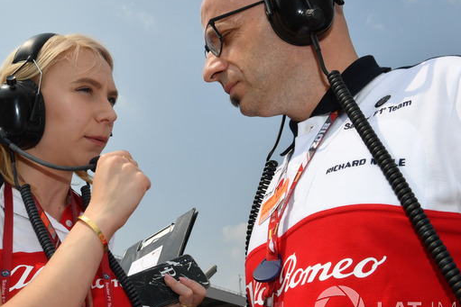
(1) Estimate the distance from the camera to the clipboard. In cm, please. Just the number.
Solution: 97.6
